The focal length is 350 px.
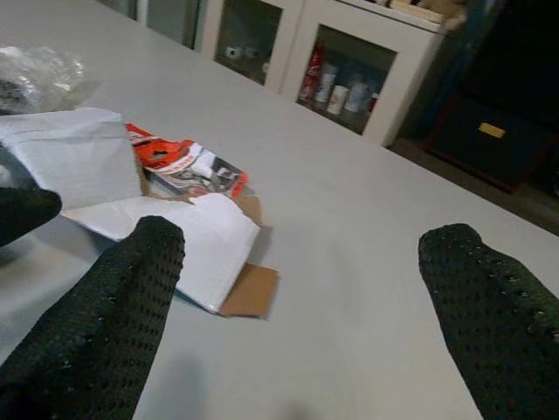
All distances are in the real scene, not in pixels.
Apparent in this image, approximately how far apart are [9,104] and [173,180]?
14.8 centimetres

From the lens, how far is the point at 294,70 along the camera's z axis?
1.02 metres

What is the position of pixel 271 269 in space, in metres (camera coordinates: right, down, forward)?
(-0.006, 0.043, 0.240)

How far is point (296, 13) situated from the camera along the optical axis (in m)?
0.96

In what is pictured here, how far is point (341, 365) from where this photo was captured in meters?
0.20

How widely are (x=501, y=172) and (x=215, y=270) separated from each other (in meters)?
0.85

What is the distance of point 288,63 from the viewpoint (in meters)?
1.02

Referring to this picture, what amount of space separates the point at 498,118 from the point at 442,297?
88.7cm

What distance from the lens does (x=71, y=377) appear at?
52mm

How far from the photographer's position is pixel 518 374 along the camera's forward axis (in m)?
0.06

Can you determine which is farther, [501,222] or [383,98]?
[383,98]

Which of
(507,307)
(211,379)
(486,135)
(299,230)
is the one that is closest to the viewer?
(507,307)

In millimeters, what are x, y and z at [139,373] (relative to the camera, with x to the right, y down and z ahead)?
(-28, 34, 71)

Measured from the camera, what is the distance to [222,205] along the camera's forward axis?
0.24 meters

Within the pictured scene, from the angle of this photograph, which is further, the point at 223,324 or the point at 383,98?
the point at 383,98

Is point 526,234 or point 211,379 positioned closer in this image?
point 211,379

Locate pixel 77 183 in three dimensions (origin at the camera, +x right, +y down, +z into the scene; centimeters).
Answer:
(-12.3, -1.4, 21.4)

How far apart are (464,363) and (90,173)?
228mm

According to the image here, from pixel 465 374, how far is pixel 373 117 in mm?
914

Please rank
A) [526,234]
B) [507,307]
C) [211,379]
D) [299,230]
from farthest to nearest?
[526,234] > [299,230] > [211,379] > [507,307]

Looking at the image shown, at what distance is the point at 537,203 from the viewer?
0.84 meters

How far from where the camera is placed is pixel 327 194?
0.36 meters
